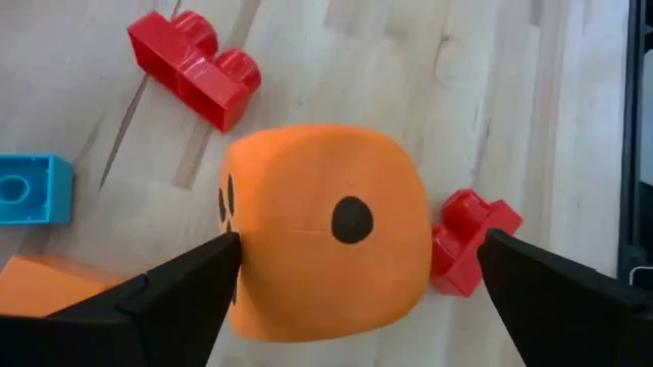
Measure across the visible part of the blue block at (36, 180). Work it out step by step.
True size ≈ 3.1 cm
Opposite edges: (36, 155), (36, 223)
Size in the image = 223 - 155 = 68 px
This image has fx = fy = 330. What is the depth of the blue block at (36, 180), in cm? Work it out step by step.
Distance from the camera = focal length × true size / size in the image = 330 × 3.1 / 68 = 15.0 cm
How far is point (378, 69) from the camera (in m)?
0.232
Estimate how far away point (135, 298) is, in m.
0.063
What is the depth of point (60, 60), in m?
0.181
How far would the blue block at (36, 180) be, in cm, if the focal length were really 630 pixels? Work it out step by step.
Distance from the camera = focal length × true size / size in the image = 630 × 3.1 / 68 = 28.7 cm
